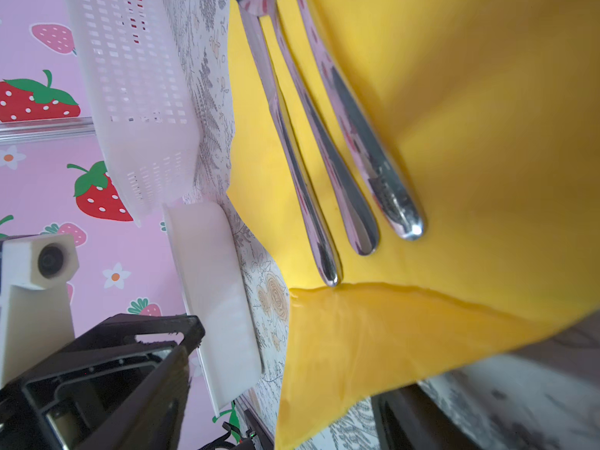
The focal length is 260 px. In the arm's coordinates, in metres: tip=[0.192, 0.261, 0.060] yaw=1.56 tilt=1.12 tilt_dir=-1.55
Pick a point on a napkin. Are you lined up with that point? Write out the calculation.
Napkin: at (501, 84)
Spot straight below the gripper: (364, 317)
Offset right in the picture ≈ 0.020 m
Offset up in the picture ≈ 0.085 m
Picture right, in the arm's axes = (cos(yaw), sin(yaw)) = (cos(1.56), sin(1.56)) = (0.011, 1.000)
Picture up, in the arm's axes = (-sin(yaw), cos(yaw)) = (-1.000, 0.011)
Move = offset right * picture right + offset up * picture up = 0.020 * (0.011, 1.000) + 0.085 * (-1.000, 0.011) = (-0.085, 0.021) m
Goal = tip + move = (0.192, 0.261) + (-0.085, 0.021) = (0.107, 0.282) m
Length of the move = sqrt((-0.085)^2 + 0.021^2) = 0.088 m
Lined up (within 0.02 m)? 0.088 >= 0.02, so no
